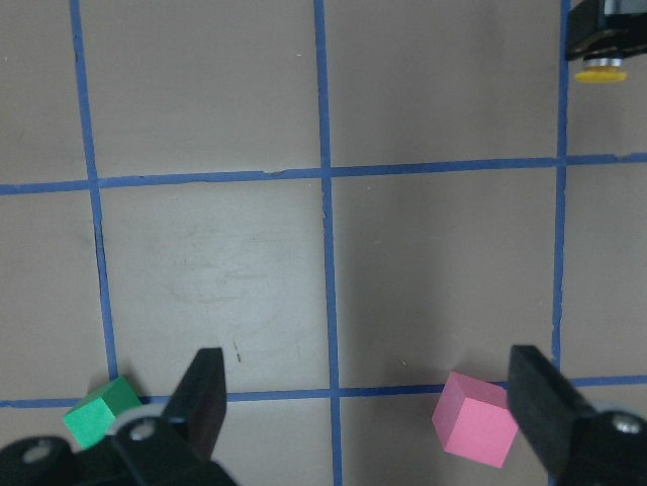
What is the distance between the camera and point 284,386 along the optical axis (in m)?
0.51

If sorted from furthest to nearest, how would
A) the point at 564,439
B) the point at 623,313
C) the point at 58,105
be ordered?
the point at 623,313, the point at 58,105, the point at 564,439

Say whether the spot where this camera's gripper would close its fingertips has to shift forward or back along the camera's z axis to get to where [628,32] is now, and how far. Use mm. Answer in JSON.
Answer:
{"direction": "forward", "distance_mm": 144}

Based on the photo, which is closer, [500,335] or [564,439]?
[564,439]

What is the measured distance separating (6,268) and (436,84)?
1.576ft

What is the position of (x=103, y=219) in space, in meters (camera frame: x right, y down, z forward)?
(-0.234, -0.023, 0.485)

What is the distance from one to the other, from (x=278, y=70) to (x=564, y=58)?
28.1cm

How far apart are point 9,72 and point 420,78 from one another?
1.330 feet

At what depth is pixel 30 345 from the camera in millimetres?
504

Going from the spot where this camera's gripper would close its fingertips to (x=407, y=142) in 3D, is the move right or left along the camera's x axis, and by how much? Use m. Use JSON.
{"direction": "right", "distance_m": 0.065}

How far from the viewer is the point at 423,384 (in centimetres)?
51.0

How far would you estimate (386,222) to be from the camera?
1.593ft

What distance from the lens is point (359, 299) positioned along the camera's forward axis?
49.7 cm

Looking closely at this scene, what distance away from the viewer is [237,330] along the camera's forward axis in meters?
0.50

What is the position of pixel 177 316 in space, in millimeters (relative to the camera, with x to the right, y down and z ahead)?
(-163, 79, 499)

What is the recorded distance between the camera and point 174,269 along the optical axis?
0.49m

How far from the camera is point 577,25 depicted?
1.056 ft

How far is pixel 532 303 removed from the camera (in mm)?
497

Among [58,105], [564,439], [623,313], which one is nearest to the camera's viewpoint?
[564,439]

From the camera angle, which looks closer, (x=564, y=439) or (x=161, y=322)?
(x=564, y=439)

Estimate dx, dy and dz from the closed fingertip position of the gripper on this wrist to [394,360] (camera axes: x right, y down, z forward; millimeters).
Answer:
(56, 89, 347)

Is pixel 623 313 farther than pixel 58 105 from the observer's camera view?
Yes

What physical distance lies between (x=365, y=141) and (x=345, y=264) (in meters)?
0.13

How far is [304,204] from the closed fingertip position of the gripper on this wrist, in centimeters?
33.5

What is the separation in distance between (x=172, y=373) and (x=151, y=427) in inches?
17.37

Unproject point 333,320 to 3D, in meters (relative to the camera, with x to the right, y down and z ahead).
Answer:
(0.001, 0.083, 0.500)

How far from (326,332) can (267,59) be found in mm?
283
